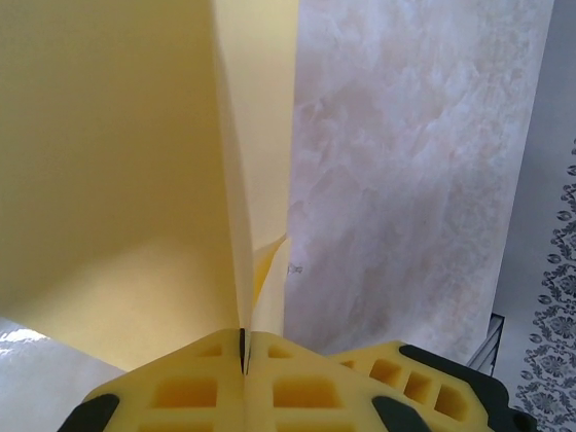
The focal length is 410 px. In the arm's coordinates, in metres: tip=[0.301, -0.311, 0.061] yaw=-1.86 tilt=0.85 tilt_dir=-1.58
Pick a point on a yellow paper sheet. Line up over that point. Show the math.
Yellow paper sheet: at (90, 58)
Going straight down, the gripper lands at: (140, 294)
Offset right in the picture ≈ -0.010 m
Offset up in the picture ≈ 0.067 m
Picture right, in the arm's axes = (cos(yaw), sin(yaw)) = (cos(-1.86), sin(-1.86)) = (-0.285, -0.958)
Picture up, in the arm's axes = (-sin(yaw), cos(yaw)) = (0.958, -0.285)
Move = offset right × picture right + offset up × picture up = -0.010 × (-0.285, -0.958) + 0.067 × (0.958, -0.285) = (0.067, -0.010) m
Goal = tip + move = (0.301, -0.311) + (0.067, -0.010) = (0.368, -0.321) m
Length of the move = √(0.067² + (-0.010)²) = 0.068 m
Lined up already (within 0.02 m)? 0.068 ≥ 0.02, so no
